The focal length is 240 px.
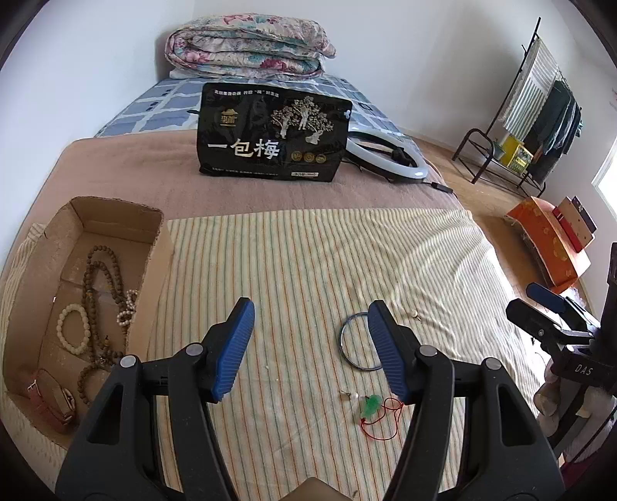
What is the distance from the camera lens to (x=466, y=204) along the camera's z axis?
49.45 inches

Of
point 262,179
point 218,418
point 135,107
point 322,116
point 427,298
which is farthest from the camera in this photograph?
point 135,107

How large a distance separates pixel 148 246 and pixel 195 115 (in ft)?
1.435

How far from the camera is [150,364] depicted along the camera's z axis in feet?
0.215

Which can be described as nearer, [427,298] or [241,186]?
[427,298]

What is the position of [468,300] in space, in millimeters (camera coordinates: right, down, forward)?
(257, 93, 315)

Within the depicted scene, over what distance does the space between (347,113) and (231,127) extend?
0.183 m

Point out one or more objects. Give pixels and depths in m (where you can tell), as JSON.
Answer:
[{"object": "earring", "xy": [352, 395], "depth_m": 0.199}, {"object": "bangle", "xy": [353, 343]}]

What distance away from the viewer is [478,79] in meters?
1.254

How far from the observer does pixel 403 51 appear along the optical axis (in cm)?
113.9

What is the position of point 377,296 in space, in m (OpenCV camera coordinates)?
(0.084, 0.067, 0.283)

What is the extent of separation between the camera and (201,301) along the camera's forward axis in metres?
0.228

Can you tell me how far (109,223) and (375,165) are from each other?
463 mm

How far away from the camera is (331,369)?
216 mm

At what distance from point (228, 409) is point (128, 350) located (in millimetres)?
103

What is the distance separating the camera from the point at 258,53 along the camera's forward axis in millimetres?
781

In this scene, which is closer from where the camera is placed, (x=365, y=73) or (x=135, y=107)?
(x=135, y=107)

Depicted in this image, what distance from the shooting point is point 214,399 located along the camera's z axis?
61 millimetres
